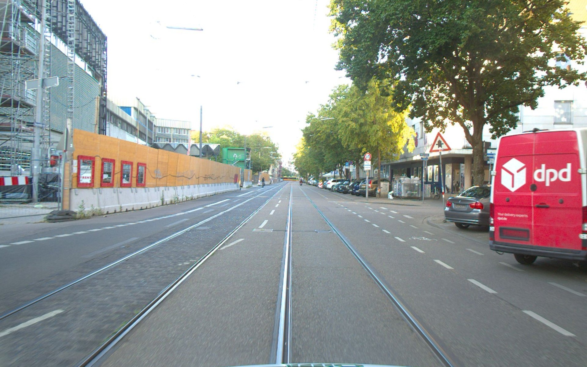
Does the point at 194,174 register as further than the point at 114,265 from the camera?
Yes

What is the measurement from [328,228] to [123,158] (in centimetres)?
1129

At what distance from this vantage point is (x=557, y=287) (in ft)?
24.8

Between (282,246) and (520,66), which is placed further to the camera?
(520,66)

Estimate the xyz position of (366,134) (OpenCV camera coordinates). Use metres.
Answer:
(5.67, -3.68, 40.96)

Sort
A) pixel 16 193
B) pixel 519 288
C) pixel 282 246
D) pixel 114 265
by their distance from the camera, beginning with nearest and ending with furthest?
pixel 519 288
pixel 114 265
pixel 282 246
pixel 16 193

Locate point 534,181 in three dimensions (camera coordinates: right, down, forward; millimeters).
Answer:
(4254, 20, 8888)

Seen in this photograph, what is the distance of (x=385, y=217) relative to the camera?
1968 centimetres

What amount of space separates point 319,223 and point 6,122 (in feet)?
78.8

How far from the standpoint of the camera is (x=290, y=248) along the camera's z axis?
11.0m

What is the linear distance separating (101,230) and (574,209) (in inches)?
446

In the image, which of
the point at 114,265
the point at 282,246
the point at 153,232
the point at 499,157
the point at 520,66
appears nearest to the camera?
the point at 114,265

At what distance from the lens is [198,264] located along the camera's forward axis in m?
8.46

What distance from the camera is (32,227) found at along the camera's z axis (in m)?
14.0

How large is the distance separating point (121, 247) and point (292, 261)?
378cm

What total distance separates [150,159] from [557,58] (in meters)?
19.2

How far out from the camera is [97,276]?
24.3 ft

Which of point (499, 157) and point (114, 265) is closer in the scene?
point (114, 265)

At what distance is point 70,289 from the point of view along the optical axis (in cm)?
649

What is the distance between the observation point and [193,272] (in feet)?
25.5

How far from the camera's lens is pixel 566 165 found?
8456mm

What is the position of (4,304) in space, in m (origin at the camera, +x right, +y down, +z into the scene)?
(-3.38, 1.36, 5.68)

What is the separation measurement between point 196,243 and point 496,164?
643 cm
